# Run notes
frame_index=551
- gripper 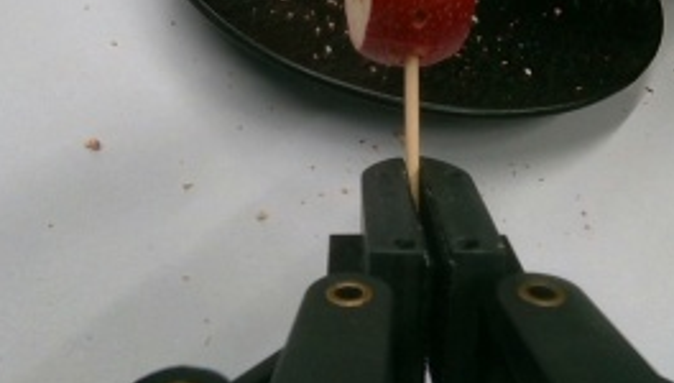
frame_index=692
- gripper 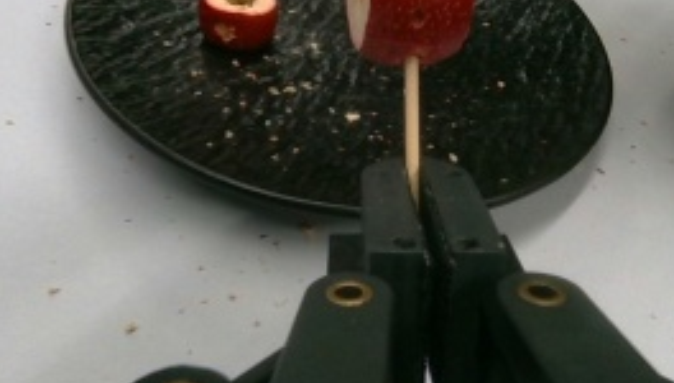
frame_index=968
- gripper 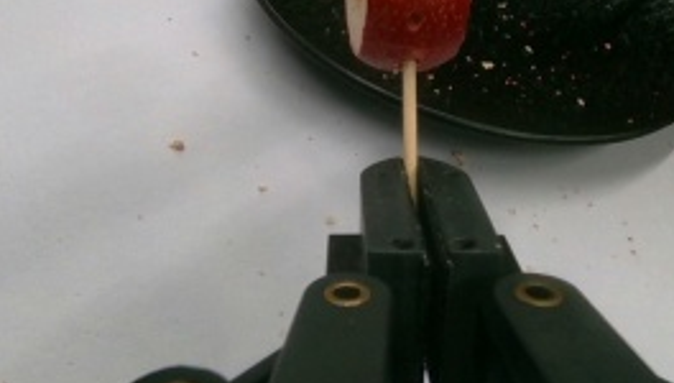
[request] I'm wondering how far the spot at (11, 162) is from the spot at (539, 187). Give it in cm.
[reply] 17.4 cm.
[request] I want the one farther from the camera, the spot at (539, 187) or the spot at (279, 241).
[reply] The spot at (539, 187).
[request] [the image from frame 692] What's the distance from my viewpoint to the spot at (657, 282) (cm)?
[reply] 17.7 cm.
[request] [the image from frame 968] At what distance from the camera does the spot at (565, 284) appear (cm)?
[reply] 7.1 cm.
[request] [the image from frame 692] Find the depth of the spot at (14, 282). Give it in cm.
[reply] 15.1 cm.
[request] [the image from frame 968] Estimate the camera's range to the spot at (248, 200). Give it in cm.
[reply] 17.4 cm.
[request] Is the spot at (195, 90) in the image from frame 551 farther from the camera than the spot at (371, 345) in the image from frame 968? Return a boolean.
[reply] True
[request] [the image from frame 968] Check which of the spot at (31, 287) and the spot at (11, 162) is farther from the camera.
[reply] The spot at (11, 162).
